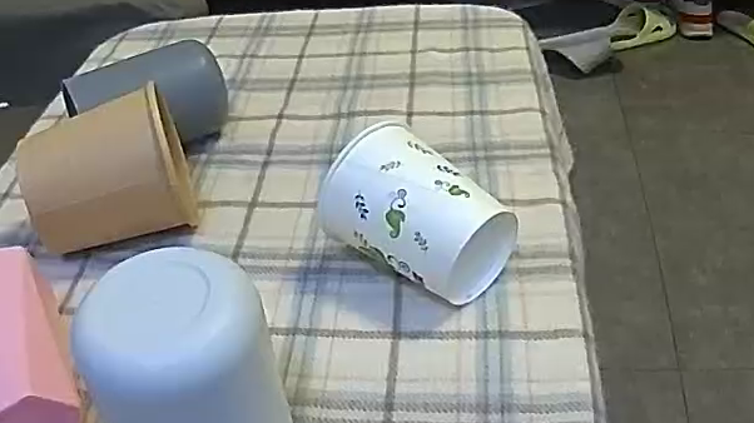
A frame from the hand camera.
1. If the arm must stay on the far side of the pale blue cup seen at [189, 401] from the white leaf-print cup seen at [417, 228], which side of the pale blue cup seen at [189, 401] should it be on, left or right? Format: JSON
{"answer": "left"}
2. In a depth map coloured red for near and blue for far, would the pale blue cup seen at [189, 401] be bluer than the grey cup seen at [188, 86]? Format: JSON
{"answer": "no"}
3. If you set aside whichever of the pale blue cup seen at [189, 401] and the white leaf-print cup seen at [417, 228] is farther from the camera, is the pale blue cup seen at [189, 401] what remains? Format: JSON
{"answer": "yes"}
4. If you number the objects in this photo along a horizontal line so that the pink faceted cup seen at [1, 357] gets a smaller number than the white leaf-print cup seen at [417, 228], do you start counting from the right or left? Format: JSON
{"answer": "left"}
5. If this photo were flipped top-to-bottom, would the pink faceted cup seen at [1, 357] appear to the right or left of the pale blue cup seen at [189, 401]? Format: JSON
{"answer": "left"}
